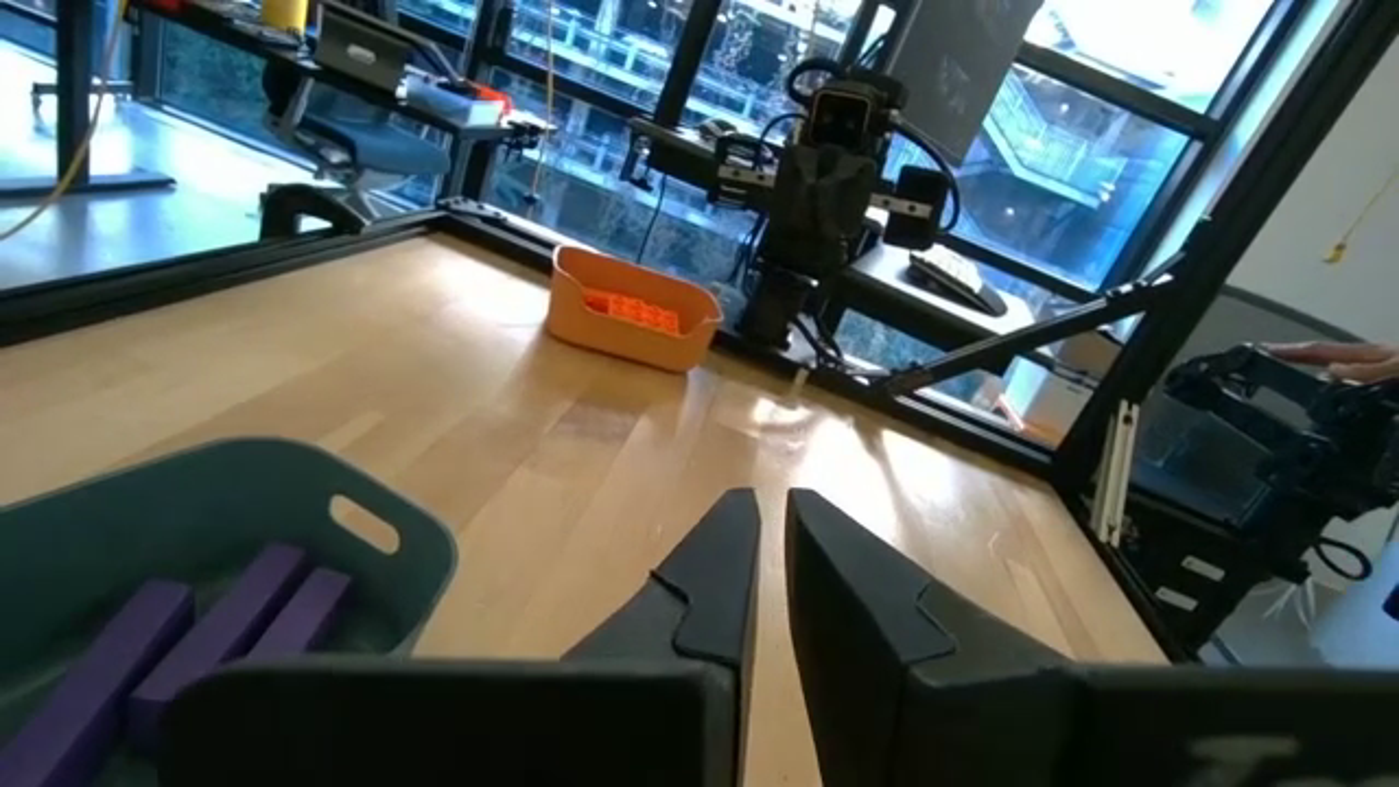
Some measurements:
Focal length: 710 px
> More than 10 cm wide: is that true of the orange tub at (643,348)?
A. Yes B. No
A
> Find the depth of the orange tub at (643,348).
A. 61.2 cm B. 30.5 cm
A
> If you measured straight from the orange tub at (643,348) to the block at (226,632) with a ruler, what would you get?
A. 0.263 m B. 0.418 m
B
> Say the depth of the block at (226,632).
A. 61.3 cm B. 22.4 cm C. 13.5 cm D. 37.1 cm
B
